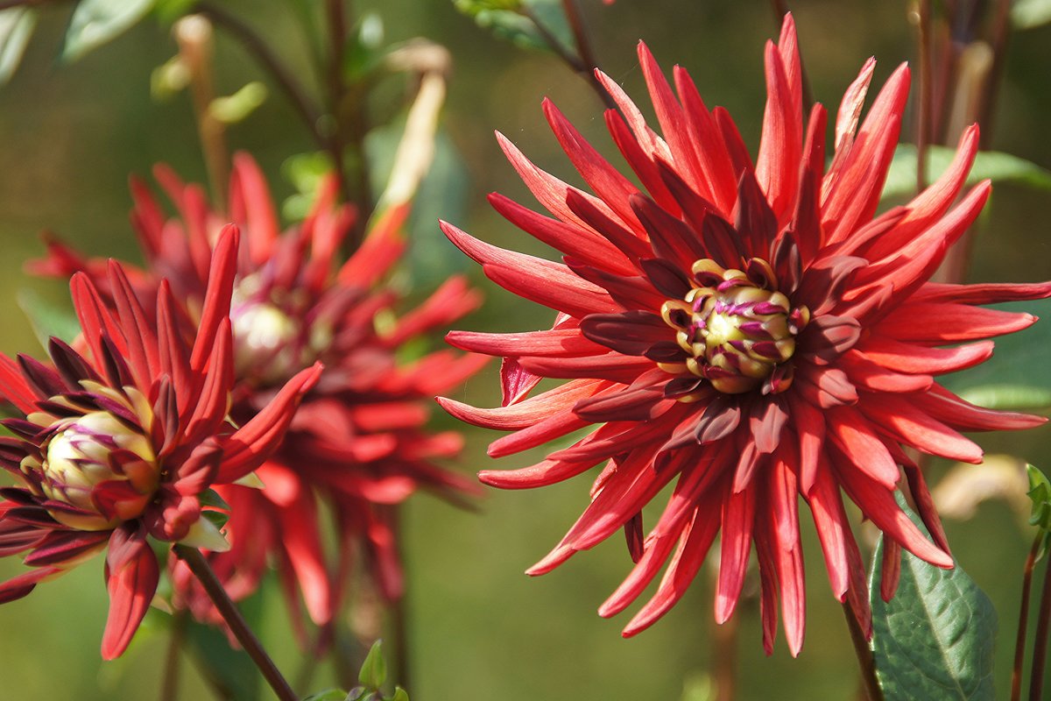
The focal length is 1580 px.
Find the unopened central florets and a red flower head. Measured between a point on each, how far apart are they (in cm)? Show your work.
Unopened central florets: at (737, 327), depth ≈ 30.6 cm
Red flower head: at (347, 397), depth ≈ 43.9 cm
Gap in the image plane ≈ 9.2 cm
Depth gap = 43.9 - 30.6 = 13.3 cm
Distance = √(gap in the image plane² + depth gap²) = √(9.2² + 13.3²) = 16.2 cm
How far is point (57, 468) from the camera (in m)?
0.313
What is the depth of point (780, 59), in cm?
30.0
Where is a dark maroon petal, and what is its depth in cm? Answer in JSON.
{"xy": [625, 331], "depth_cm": 30.6}
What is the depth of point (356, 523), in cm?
43.4
